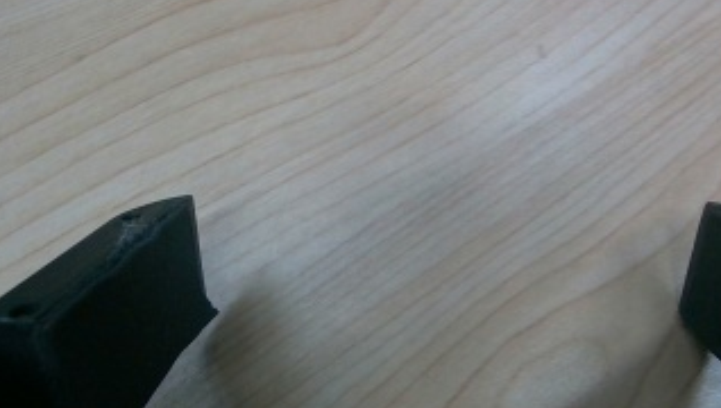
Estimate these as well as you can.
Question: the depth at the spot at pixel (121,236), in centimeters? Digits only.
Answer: 7.2

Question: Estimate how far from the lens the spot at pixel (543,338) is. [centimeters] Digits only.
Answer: 9.3

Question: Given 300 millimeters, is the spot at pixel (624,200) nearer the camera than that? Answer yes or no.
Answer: yes

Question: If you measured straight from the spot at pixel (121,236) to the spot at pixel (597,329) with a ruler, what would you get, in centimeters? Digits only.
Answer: 8.4

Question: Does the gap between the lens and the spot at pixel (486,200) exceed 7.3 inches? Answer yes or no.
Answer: no

